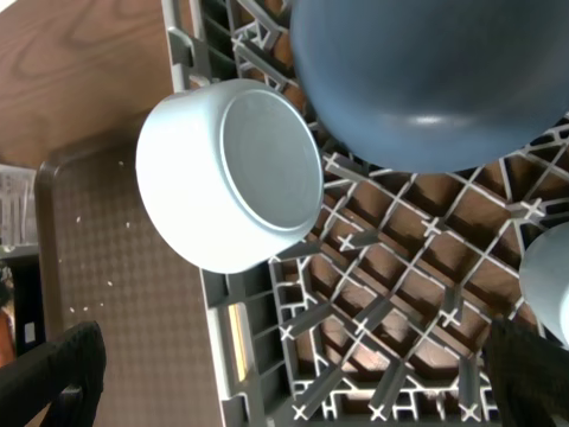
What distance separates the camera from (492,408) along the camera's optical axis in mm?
275

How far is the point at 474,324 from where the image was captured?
29.1 cm

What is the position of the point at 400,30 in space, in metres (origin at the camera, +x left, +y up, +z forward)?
(-0.066, 0.104, 0.215)

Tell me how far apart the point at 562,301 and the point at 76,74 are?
1.850ft

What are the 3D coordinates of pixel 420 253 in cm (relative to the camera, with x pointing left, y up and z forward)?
(-10.8, -3.1, 30.1)

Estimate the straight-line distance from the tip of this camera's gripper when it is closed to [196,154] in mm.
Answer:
120

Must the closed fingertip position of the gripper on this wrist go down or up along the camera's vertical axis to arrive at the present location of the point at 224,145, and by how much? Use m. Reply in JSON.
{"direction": "up", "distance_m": 0.067}

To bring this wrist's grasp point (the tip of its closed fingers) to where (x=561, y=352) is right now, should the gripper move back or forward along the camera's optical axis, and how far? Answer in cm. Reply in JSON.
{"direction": "back", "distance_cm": 2.3}

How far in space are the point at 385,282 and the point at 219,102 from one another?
0.681 feet

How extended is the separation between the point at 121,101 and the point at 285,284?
303 millimetres

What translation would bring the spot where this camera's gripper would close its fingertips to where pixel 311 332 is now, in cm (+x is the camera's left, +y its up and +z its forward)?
(-2.0, -7.0, 24.1)

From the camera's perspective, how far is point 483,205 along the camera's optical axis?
0.286m

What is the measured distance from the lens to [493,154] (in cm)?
22.5

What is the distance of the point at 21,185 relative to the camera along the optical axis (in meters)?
0.496

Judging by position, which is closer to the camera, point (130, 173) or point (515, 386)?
point (515, 386)

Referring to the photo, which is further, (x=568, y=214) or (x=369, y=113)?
(x=568, y=214)

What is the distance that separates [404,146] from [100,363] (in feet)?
0.644

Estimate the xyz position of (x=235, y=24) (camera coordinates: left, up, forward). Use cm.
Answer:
(4.8, 18.6, 37.8)

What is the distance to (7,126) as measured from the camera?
0.567 metres

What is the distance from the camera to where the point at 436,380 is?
0.302 meters

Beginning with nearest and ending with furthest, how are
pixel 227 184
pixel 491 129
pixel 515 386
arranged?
pixel 515 386
pixel 227 184
pixel 491 129

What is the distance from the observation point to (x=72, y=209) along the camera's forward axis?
0.494 m

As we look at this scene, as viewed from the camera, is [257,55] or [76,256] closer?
[257,55]

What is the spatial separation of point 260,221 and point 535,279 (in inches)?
6.18

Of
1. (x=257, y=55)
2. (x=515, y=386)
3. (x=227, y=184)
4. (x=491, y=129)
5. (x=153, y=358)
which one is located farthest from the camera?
(x=153, y=358)

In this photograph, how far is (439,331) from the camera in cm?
30.1

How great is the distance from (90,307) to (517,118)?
0.483m
